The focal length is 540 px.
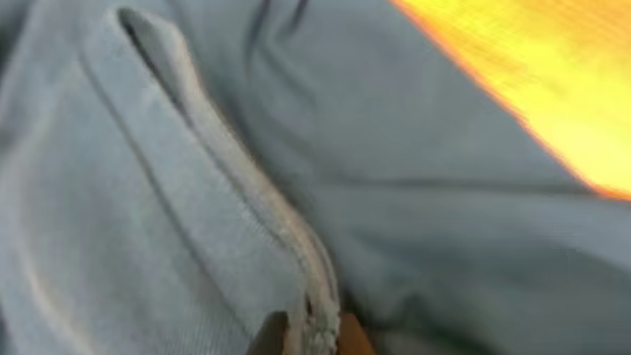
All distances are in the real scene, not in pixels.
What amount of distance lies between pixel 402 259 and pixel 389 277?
0.040 ft

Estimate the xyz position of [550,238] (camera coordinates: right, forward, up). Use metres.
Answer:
(0.138, 0.318, -0.035)

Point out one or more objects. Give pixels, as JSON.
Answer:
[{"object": "washed-out-looking blue cloth", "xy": [201, 183]}]

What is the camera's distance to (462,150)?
29.5 cm

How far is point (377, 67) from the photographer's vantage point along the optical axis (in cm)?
27.8

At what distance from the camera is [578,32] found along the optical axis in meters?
0.331

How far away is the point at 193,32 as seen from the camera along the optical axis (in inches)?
9.83

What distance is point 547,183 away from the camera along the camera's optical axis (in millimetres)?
321

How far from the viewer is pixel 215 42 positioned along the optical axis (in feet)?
0.828

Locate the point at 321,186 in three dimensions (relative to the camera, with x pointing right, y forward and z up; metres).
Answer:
(0.003, 0.284, -0.005)

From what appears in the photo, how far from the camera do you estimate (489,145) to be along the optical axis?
0.992ft

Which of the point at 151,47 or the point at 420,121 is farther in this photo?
the point at 420,121

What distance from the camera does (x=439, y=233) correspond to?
29.2 cm

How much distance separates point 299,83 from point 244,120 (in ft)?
0.108

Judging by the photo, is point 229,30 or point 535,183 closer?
point 229,30

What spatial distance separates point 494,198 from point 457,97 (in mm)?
60

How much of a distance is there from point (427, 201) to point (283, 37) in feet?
0.378

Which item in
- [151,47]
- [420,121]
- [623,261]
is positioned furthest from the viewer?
[623,261]
